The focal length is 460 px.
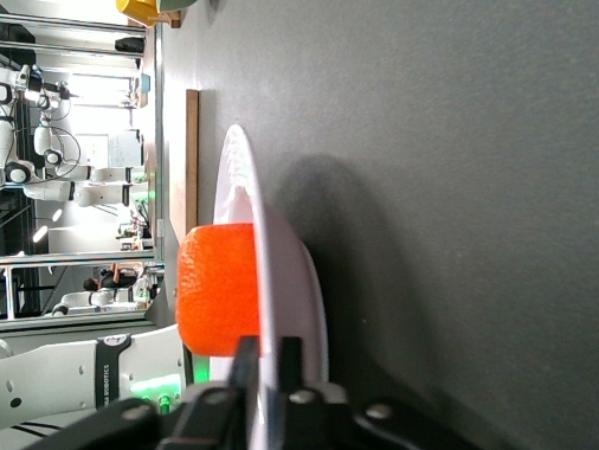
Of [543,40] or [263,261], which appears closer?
[543,40]

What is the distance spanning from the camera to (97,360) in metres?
0.728

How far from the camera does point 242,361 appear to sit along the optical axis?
14.4cm

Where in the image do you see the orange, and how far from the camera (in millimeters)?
[218, 290], 191 millimeters

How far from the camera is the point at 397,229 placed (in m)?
0.155

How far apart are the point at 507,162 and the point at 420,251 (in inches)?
1.66

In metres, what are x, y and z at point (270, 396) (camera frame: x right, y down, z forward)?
(-0.008, 0.048, 0.129)

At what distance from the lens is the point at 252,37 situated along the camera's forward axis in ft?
1.086

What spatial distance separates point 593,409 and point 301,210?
6.53 inches

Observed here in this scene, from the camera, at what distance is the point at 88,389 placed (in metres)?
0.713

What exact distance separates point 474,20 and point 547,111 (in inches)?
1.41

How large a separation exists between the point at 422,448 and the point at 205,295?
11.5 cm

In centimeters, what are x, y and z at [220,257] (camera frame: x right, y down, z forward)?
(-3.4, 1.4, 19.7)

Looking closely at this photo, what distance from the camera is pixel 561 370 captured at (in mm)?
97

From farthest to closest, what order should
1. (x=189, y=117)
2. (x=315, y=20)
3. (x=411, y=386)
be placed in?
(x=189, y=117), (x=315, y=20), (x=411, y=386)

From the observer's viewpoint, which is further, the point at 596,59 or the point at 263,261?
the point at 263,261

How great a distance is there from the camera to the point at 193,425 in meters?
0.106

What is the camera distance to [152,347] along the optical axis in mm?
764
